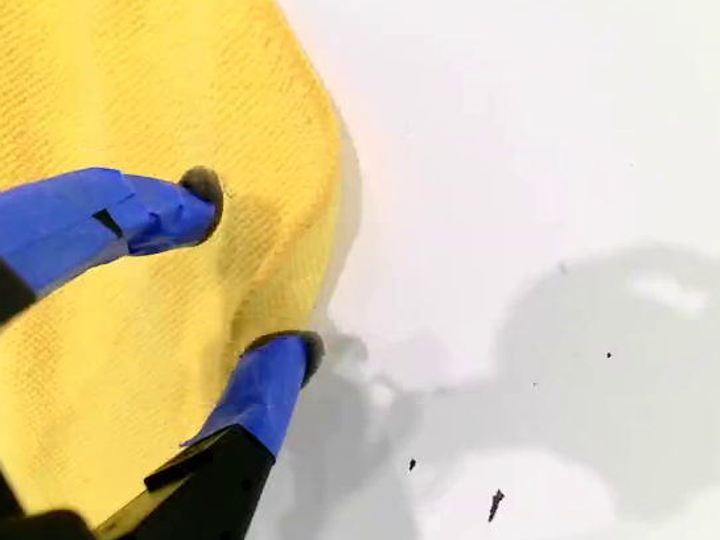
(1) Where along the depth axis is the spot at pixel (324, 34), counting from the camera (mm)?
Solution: 152
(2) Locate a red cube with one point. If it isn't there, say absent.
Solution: absent
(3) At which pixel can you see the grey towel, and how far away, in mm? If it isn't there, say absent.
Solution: absent
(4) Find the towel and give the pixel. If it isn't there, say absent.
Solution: (75, 81)
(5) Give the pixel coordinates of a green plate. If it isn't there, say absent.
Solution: absent
